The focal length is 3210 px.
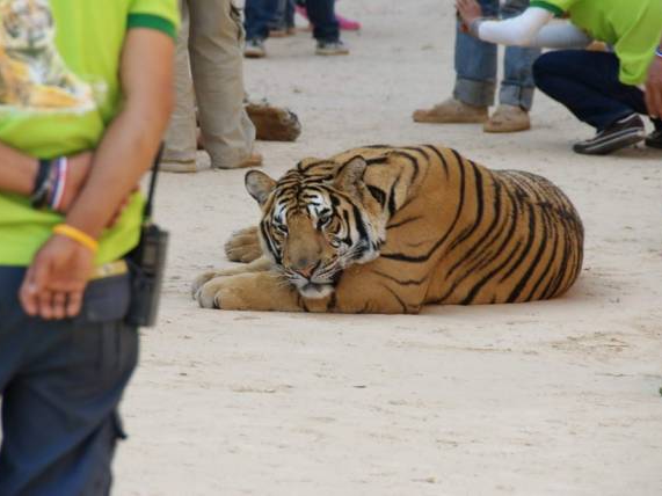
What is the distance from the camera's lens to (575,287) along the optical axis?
13564 mm

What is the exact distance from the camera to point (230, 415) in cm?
850

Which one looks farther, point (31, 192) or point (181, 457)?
point (181, 457)

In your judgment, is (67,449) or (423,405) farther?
(423,405)

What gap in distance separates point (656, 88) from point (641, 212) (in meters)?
8.37

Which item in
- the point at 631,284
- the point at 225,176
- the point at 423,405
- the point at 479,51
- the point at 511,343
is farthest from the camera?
the point at 479,51

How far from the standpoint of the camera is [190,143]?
57.9 ft

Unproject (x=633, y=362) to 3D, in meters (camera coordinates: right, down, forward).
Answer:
(1.02, 0.39, 10.83)

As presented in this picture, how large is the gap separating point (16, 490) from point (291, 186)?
7.54 meters

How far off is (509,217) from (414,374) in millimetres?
3064

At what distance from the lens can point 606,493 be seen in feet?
24.6

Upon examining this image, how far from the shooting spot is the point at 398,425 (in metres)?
8.56

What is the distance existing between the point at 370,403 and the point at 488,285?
377cm

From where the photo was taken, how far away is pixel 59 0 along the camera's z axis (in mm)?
4597

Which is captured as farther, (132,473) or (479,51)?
(479,51)

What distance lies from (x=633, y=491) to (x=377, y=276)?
4524 millimetres

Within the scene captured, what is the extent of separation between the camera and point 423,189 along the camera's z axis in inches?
480

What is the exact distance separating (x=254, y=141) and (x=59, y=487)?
1511 centimetres

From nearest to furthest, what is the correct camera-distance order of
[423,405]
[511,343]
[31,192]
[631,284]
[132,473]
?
[31,192] < [132,473] < [423,405] < [511,343] < [631,284]

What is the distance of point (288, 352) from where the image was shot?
10344mm

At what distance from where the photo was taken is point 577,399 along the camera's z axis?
9.42 m

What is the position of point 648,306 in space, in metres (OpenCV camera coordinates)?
(1.25, 0.23, 12.67)

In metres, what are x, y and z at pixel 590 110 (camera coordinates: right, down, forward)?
(1.60, -0.85, 19.77)
